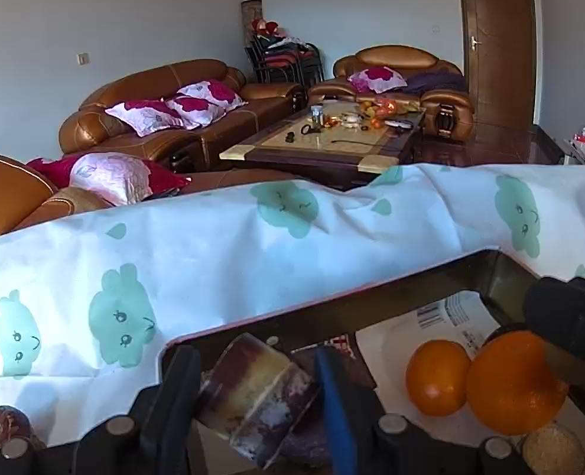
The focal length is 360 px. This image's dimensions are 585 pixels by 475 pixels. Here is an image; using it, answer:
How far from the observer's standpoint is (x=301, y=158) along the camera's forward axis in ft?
4.84

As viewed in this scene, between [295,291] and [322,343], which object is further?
[295,291]

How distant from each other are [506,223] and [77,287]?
0.29 meters

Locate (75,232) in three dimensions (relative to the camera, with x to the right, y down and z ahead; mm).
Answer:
(-146, -6, 214)

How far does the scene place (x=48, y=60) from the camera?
189.4 centimetres

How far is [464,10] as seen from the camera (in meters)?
3.18

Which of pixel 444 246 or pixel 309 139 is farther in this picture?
pixel 309 139

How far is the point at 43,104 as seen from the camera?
6.386ft

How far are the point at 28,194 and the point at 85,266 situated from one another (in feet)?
3.13

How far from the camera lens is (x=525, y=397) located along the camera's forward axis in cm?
11.0

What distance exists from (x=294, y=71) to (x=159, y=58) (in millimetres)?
1479

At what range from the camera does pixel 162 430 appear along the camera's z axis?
0.234 feet

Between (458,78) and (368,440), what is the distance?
148.10 inches

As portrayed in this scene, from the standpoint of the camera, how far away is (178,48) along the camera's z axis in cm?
305.0

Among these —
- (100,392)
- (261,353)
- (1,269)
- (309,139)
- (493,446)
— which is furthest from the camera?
(309,139)

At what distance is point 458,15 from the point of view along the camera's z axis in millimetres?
3223

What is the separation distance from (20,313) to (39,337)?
22 mm

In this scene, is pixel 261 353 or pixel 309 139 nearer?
pixel 261 353

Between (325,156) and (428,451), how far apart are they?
1459 mm

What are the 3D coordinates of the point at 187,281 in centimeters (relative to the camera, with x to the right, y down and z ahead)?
(-6.2, 2.6, 20.5)

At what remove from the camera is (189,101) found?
8.195 feet

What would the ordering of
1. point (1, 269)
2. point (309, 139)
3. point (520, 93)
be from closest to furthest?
1. point (1, 269)
2. point (309, 139)
3. point (520, 93)

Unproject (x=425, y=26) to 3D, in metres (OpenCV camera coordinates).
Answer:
(1.556, -2.406, 3.423)
